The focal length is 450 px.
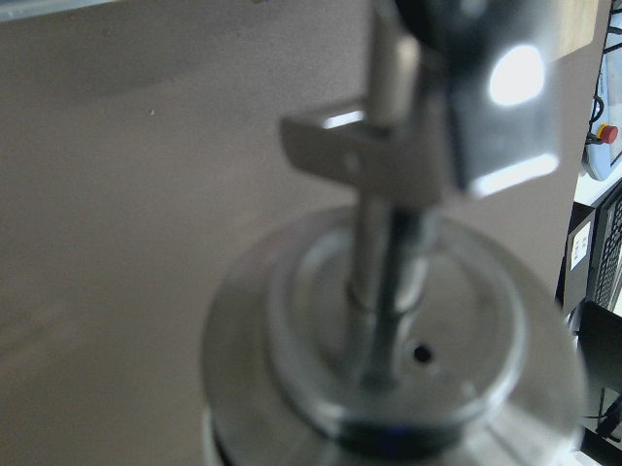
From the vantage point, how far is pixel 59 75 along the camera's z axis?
8.16 inches

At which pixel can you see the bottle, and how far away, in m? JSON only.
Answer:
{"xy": [389, 340], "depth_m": 0.124}

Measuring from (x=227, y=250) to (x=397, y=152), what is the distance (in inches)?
8.62

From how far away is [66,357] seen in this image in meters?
0.260

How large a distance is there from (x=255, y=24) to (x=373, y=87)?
0.186 metres

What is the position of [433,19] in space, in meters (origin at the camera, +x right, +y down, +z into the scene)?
(0.022, -0.038, 0.081)

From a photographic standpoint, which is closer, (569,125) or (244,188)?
(244,188)

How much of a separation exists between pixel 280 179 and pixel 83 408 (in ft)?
0.625

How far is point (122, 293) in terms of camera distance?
10.47 inches

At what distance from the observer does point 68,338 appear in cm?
25.6

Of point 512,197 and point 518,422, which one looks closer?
point 518,422

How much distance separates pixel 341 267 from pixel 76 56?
6.50 inches

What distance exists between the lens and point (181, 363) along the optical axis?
31.1cm

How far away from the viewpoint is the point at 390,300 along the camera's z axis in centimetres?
12.5

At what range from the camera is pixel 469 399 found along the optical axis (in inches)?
4.49

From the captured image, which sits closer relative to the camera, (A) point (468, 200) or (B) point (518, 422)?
(B) point (518, 422)

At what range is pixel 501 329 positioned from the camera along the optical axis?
0.426 ft

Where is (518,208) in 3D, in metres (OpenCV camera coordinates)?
(0.235, -0.027, 0.513)
